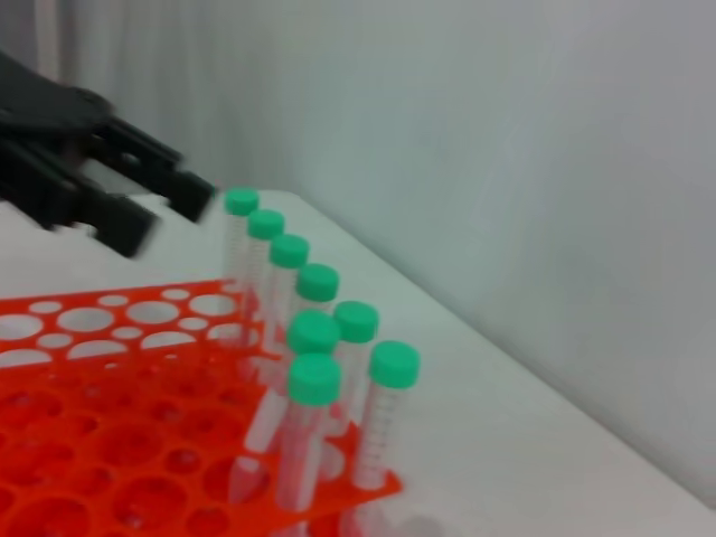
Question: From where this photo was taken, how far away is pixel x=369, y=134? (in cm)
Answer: around 63.7 centimeters

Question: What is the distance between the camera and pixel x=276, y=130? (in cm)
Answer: around 77.3 centimeters

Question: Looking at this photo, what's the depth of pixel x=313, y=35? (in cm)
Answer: around 68.9 centimeters

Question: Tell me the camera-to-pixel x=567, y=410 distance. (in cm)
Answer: around 46.8 centimeters

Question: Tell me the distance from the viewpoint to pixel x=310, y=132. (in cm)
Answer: around 71.8 centimeters

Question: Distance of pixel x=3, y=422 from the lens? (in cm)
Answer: around 30.8 centimeters

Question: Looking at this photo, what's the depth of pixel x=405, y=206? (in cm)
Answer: around 60.9 centimeters

